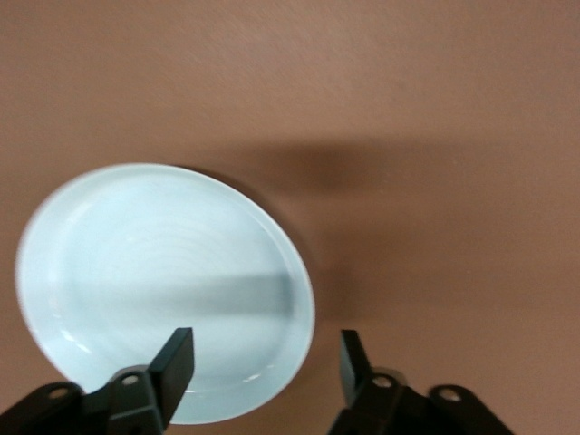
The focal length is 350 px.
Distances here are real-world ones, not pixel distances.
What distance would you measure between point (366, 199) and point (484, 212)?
71 mm

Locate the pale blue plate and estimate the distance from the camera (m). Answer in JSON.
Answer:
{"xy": [155, 281], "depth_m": 0.233}

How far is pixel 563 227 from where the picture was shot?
0.681 feet

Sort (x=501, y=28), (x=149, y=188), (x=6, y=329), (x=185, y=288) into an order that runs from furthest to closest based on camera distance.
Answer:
1. (x=6, y=329)
2. (x=185, y=288)
3. (x=149, y=188)
4. (x=501, y=28)

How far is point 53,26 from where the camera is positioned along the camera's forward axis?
0.191m

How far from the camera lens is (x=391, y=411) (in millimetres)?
99

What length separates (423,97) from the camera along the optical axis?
7.50 inches

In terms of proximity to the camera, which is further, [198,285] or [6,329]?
[6,329]

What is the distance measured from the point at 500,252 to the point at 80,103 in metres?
0.267

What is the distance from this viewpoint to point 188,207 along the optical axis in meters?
0.215

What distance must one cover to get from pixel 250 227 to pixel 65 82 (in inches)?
5.32

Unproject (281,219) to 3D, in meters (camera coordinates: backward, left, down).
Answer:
(-0.216, 0.007, 0.001)

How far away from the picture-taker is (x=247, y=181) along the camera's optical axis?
211 millimetres

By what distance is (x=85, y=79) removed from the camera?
19.8 centimetres

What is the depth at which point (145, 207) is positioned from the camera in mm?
217

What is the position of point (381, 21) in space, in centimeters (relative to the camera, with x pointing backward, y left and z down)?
(-18.1, -4.7, -10.3)

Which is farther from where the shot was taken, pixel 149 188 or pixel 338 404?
pixel 338 404

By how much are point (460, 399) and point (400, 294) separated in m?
0.128
